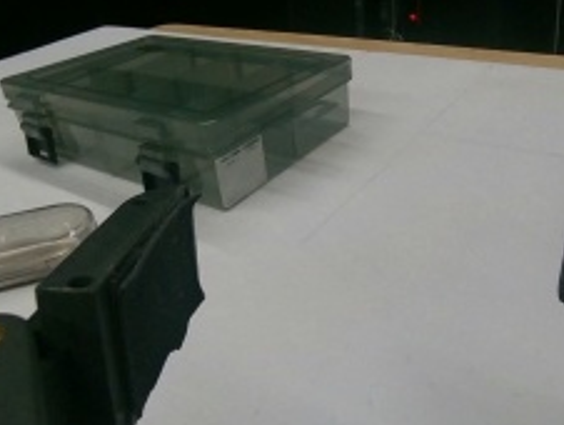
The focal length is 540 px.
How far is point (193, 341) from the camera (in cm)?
20.9
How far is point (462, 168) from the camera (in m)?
0.306
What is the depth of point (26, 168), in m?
0.354
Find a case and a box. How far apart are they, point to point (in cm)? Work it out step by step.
Case: at (21, 246), depth ≈ 24.5 cm
Box: at (185, 111), depth ≈ 27.6 cm
Gap in the image plane ≈ 9.4 cm
Depth gap = 27.6 - 24.5 = 3.1 cm
Distance = sqrt(gap in the image plane^2 + depth gap^2) = sqrt(9.4^2 + 3.1^2) = 9.9 cm
